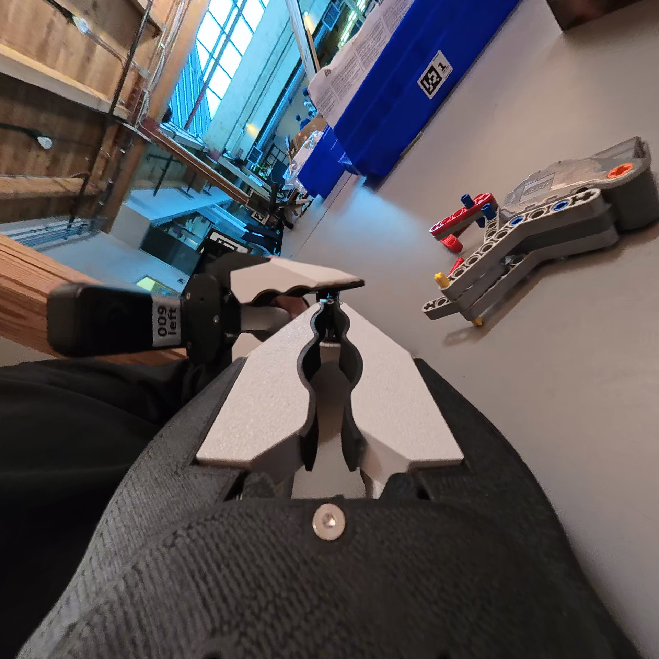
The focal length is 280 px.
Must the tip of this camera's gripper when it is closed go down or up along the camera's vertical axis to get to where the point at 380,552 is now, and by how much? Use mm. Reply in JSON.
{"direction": "down", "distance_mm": 51}

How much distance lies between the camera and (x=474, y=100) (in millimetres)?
301

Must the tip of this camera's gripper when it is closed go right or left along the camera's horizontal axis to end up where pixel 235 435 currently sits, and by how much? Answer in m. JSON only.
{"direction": "left", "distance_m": 0.023}

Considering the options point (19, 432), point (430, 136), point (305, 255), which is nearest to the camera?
point (19, 432)

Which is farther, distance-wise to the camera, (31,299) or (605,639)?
(31,299)

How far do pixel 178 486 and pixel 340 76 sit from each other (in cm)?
60.2

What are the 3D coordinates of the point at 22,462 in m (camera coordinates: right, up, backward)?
(-0.270, -0.117, -0.243)

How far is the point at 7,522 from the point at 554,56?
0.552m

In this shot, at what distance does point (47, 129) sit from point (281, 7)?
4.061 m

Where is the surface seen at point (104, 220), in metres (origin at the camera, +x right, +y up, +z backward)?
(-3.788, 1.829, -4.655)

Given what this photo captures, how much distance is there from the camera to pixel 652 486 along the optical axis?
7.5 centimetres

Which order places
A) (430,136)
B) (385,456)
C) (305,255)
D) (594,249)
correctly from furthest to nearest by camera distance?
(305,255) → (430,136) → (594,249) → (385,456)

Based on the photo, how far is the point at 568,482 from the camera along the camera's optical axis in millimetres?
89

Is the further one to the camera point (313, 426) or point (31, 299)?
point (31, 299)

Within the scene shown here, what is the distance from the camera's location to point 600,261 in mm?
114

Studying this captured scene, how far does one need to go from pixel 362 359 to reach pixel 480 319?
3.40 inches

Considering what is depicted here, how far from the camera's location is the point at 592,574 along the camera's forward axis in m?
0.075

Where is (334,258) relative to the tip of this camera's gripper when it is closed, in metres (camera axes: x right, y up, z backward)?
(0.007, 0.099, -0.291)

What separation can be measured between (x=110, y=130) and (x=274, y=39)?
313.0 cm

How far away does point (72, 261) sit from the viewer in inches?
145.11

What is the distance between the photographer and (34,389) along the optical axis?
30.0 centimetres

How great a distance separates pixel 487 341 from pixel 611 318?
1.80 inches

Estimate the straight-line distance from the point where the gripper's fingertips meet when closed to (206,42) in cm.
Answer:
682.7

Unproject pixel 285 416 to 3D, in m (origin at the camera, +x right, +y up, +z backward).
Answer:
(-0.012, -0.023, -0.073)

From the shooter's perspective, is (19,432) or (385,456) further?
(19,432)

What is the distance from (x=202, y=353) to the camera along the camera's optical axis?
218 millimetres

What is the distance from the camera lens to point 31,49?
2724 mm
